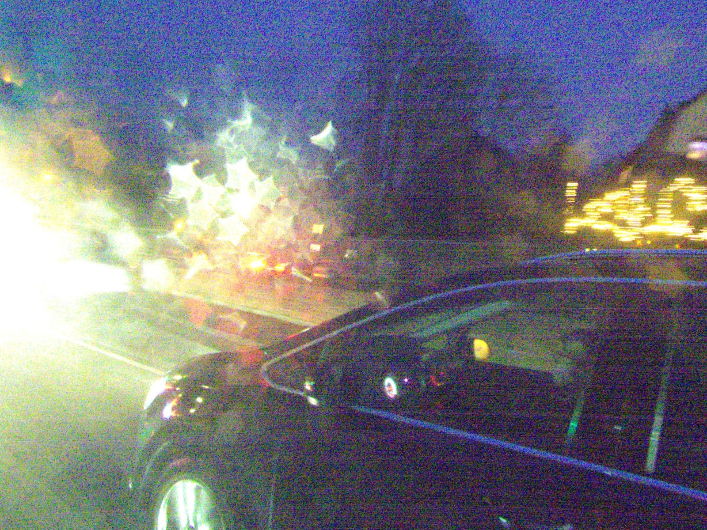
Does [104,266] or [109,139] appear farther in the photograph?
[109,139]

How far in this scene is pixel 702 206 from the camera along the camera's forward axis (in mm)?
11956

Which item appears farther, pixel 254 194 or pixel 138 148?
pixel 254 194

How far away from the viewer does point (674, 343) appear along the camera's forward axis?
1.17 m

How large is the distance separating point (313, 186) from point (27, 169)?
58.7 ft

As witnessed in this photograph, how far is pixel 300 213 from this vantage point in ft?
208

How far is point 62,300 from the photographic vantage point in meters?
9.03

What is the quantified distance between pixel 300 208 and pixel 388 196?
36.2m

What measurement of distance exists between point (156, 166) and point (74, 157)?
11.3 feet

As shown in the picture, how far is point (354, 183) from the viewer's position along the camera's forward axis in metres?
27.3

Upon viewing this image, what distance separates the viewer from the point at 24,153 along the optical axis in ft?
87.8

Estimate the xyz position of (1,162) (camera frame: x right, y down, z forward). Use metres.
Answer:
(-20.62, -5.76, 26.14)

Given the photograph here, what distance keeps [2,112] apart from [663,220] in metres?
33.5

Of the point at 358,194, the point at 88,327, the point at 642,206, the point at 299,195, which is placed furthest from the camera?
the point at 299,195

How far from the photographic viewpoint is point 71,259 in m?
9.11

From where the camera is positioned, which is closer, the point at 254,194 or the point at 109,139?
the point at 109,139

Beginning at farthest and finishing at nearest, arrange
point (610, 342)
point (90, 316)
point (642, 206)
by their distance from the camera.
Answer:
point (642, 206), point (90, 316), point (610, 342)

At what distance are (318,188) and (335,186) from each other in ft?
4.10

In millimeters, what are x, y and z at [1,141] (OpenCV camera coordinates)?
(-20837, -6985, 26452)

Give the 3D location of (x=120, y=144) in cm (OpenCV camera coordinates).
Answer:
(-1152, -573, 2203)

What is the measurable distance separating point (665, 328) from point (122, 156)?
959 inches

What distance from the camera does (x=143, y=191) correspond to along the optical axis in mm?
21758

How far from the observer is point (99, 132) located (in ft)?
68.8
